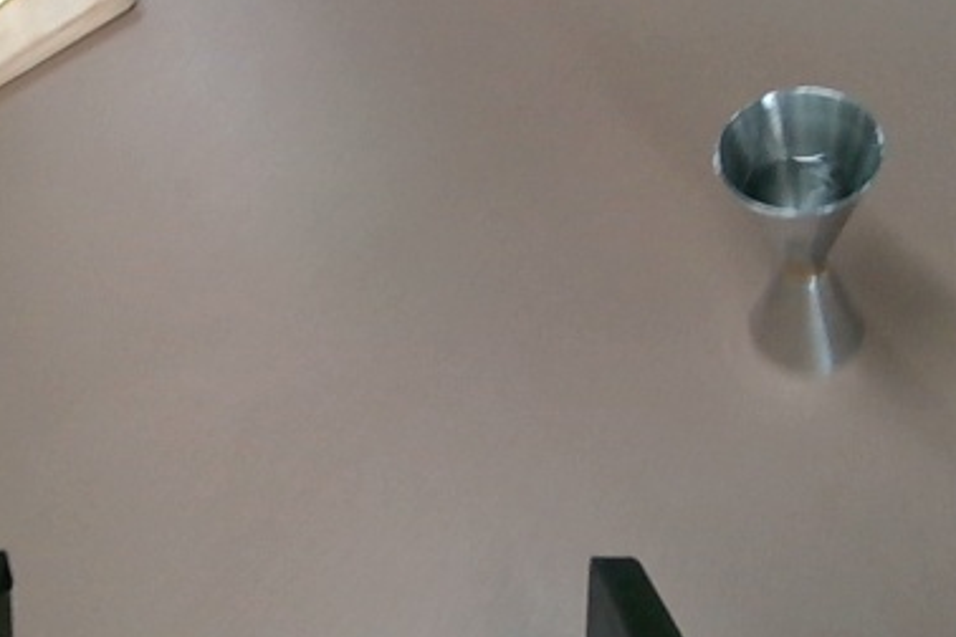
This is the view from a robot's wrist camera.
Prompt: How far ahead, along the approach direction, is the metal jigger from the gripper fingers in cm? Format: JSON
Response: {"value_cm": 16.4}

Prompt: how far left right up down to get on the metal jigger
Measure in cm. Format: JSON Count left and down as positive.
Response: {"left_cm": -15.3, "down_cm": -6.4}

